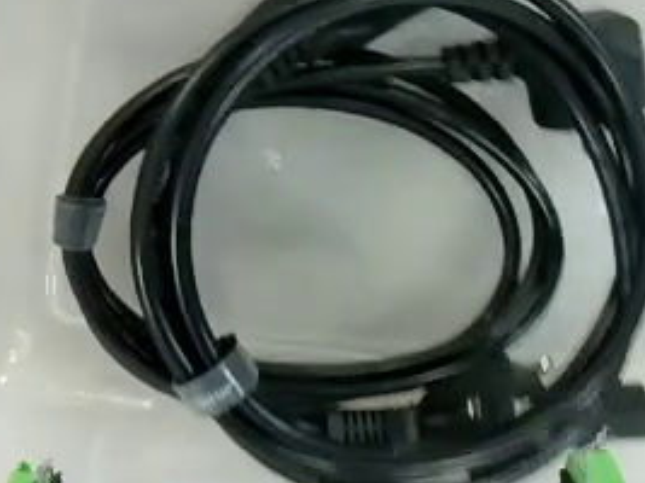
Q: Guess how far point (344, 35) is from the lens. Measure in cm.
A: 23.4 cm
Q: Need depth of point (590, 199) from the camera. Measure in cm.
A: 28.9 cm
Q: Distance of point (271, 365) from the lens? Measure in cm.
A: 25.4 cm
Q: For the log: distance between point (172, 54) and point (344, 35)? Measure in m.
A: 0.053 m
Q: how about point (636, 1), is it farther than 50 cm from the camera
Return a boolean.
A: false
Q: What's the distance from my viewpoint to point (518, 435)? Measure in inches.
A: 9.2 in
